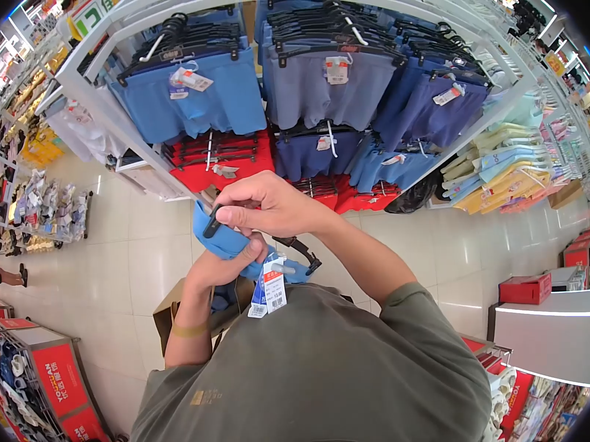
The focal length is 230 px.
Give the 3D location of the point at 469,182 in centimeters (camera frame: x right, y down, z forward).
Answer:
(90.1, -20.5, 90.0)

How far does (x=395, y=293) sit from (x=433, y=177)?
120.3 centimetres

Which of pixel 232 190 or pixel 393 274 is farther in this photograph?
pixel 393 274

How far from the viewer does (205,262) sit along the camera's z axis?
307mm

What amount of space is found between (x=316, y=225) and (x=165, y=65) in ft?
1.57

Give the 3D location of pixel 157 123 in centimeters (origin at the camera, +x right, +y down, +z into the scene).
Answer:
(-37.8, -27.3, 49.9)

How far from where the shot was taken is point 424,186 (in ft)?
4.18

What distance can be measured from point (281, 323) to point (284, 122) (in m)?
0.52

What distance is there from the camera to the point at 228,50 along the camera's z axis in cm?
33.6

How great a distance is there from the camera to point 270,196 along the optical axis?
243 millimetres

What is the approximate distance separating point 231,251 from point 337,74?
44.6 cm

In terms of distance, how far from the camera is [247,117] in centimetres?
54.3

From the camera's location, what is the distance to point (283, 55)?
0.33 metres

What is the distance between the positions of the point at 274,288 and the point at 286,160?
617 mm

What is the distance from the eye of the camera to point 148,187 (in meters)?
0.89

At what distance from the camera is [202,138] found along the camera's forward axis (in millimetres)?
633

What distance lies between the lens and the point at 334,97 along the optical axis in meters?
0.53

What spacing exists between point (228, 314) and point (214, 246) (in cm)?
42.7

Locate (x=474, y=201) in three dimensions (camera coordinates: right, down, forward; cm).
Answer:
(103.0, -11.6, 99.4)
